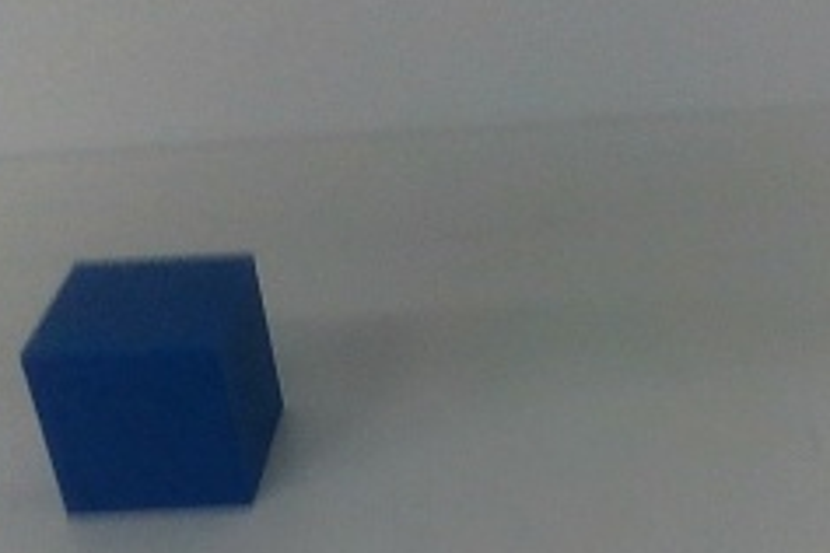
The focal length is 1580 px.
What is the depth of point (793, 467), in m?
0.428
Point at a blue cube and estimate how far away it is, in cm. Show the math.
Pixel: (155, 386)
Edge pixels: (145, 259), (158, 507)
Span in pixels = sqrt((158 - 145)^2 + (507 - 259)^2) = 248 px
Physical span ≈ 6.9 cm
Depth = focal length * physical span / span in pixels = 1580 * 6.9 / 248 = 44.0 cm
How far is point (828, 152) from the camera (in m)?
0.600
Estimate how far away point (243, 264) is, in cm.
43.9
